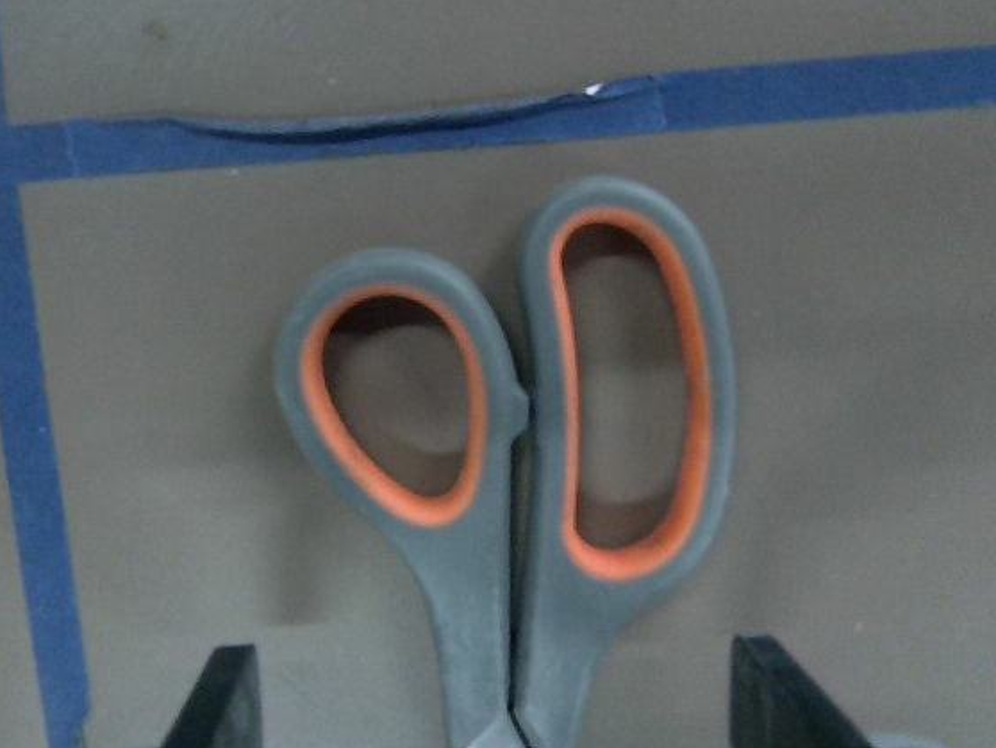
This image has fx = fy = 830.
Which horizontal and vertical shift centers the end effector on the scissors seen at (x=488, y=598)? Tell me briefly. That's 1 millimeter to the left and 18 millimeters up.
I'd like the distance from the camera to the scissors seen at (x=488, y=598). Tell me briefly. Around 148 millimeters.
